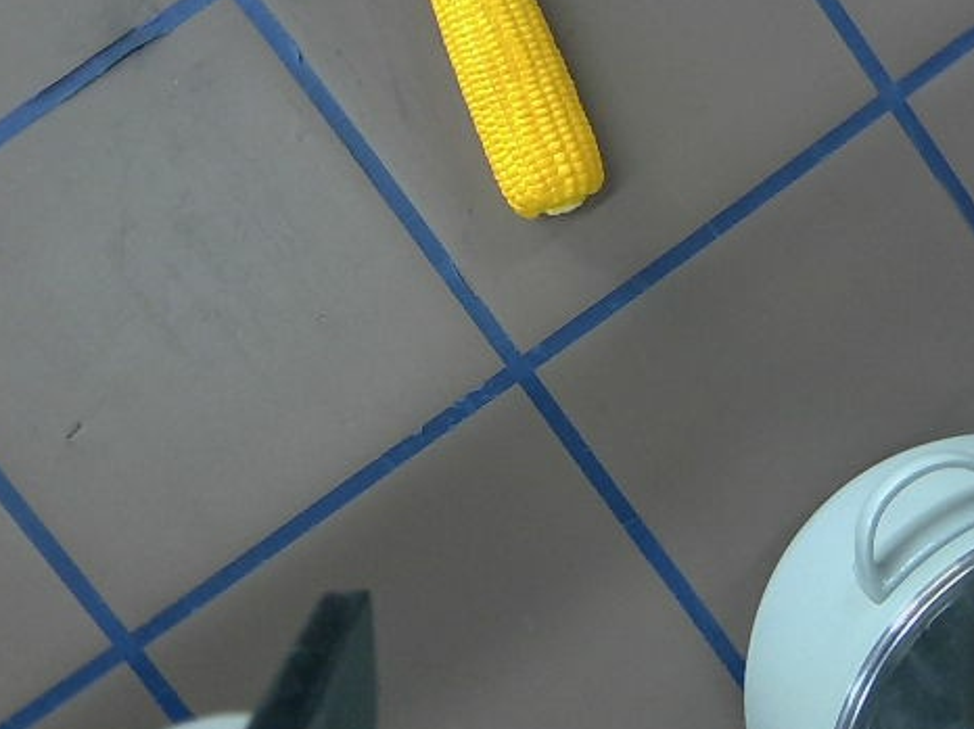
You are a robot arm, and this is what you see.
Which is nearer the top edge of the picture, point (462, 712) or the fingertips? The fingertips
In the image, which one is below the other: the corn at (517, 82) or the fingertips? The fingertips
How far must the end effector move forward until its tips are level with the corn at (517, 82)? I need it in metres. 0.291 m
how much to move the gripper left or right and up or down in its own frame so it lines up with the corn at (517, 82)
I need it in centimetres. Left by 4.3 cm / up by 10.9 cm
